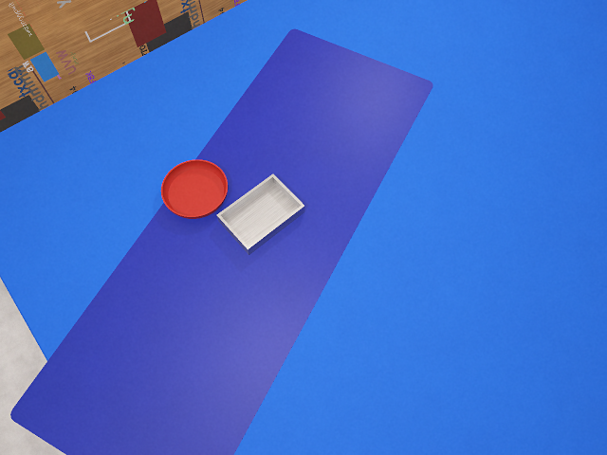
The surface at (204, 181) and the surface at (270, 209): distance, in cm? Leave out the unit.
9.8
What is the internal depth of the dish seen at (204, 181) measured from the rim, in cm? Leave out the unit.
1.2
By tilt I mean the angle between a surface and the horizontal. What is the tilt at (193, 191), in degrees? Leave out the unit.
0
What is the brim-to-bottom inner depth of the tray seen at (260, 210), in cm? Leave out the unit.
1.4
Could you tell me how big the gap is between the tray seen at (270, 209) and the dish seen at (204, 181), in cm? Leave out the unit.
0.9
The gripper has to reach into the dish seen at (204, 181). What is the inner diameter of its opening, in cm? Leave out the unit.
8.2
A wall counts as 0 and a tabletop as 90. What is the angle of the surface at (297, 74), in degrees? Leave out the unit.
90
